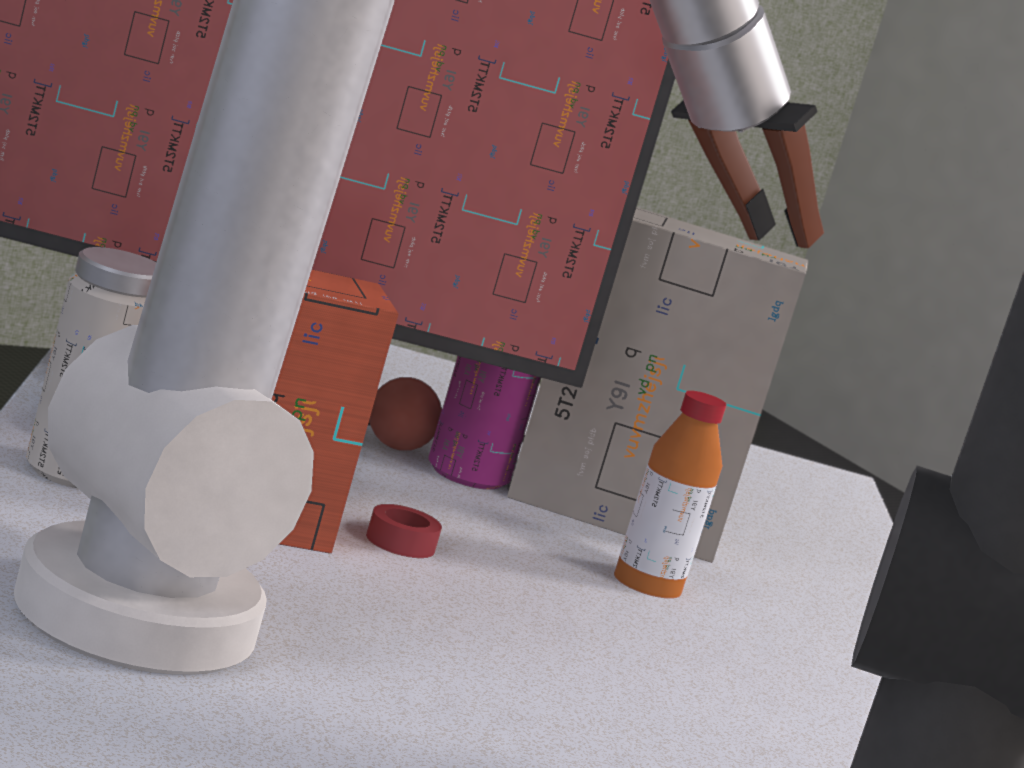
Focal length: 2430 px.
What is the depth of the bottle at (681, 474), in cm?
170.9
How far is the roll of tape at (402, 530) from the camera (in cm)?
163.2
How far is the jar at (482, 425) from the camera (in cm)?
187.7
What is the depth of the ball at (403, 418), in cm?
186.4
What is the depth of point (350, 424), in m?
1.581
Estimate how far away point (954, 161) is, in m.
5.200
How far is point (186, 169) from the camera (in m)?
1.331
